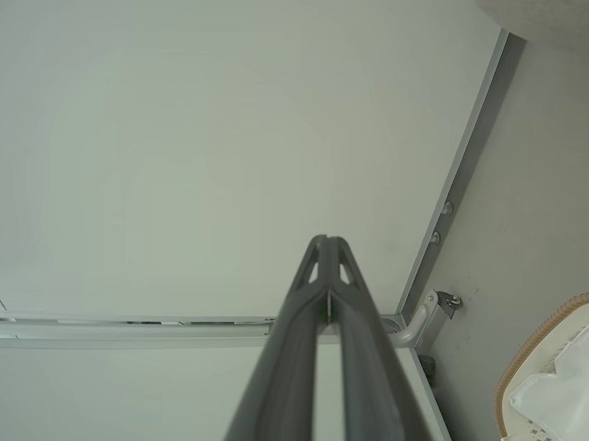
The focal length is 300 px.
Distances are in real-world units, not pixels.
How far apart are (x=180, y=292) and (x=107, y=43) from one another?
605 mm

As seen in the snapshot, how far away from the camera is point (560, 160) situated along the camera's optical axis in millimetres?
486

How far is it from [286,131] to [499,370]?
0.69 meters

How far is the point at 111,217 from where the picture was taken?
0.71 m

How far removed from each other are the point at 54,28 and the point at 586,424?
1022 mm

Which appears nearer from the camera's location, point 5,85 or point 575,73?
point 575,73

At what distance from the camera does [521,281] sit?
56.0 cm

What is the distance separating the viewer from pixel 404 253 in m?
0.83

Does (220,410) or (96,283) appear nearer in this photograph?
(220,410)

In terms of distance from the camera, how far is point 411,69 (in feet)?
1.89

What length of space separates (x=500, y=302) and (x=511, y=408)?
0.853 feet

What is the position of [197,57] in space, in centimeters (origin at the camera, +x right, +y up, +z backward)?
(-17.7, 30.1, -56.2)

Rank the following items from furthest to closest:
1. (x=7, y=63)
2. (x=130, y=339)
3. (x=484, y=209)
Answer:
(x=130, y=339), (x=484, y=209), (x=7, y=63)

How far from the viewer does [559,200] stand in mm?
483

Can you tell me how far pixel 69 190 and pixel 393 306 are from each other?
0.92 m

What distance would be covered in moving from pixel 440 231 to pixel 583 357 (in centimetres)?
52.8

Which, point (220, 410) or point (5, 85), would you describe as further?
point (220, 410)

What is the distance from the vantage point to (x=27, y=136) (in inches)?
23.80

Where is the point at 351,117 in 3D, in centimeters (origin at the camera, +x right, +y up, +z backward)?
(12.1, 21.9, -62.6)

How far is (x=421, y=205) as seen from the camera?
0.75 metres

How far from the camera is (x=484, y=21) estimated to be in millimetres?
526

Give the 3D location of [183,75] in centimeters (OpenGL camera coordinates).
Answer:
(-20.8, 27.4, -57.4)

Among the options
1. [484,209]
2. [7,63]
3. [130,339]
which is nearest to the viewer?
[7,63]
